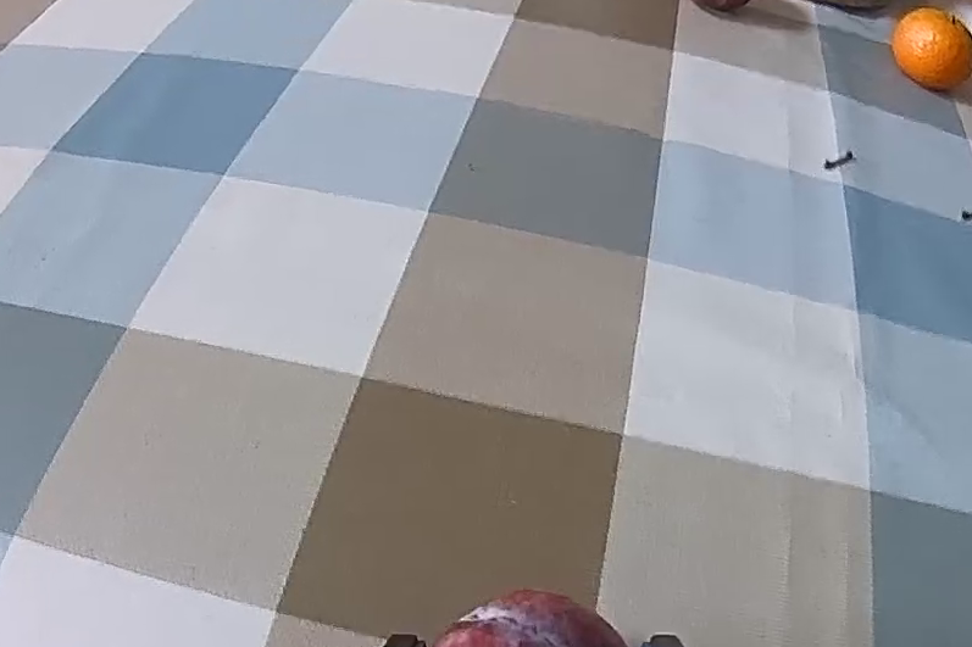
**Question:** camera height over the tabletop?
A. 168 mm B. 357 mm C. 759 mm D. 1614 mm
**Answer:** A

